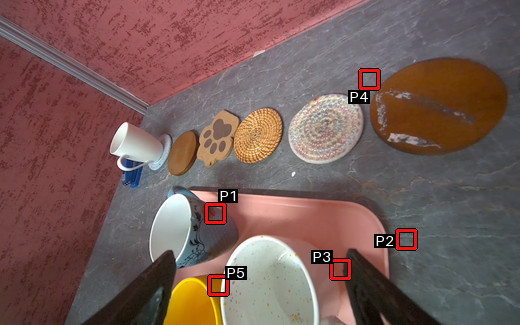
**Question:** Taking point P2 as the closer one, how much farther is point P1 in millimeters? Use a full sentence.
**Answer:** From the camera, point P1 is more distant than point P2 by 71 mm.

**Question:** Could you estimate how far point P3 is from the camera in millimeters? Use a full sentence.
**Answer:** From where the picture was taken, point P3 is about 202 mm away.

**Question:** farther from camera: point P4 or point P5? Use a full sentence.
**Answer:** Checking point P4 against point P5, the farther from the camera turns out to be point P4.

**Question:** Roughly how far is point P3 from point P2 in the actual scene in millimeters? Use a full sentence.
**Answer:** The Euclidean distance from point P3 to point P2 measures 72 mm.

